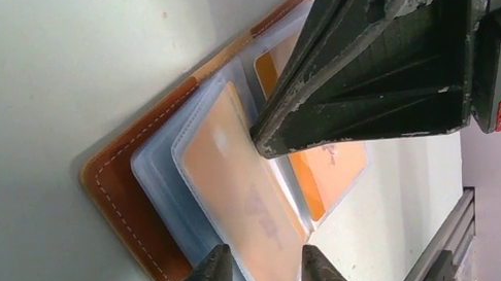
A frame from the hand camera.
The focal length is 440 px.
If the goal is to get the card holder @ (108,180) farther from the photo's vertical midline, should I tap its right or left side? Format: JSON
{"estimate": "right"}
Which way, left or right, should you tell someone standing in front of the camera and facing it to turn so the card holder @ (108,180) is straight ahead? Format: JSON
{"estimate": "right"}
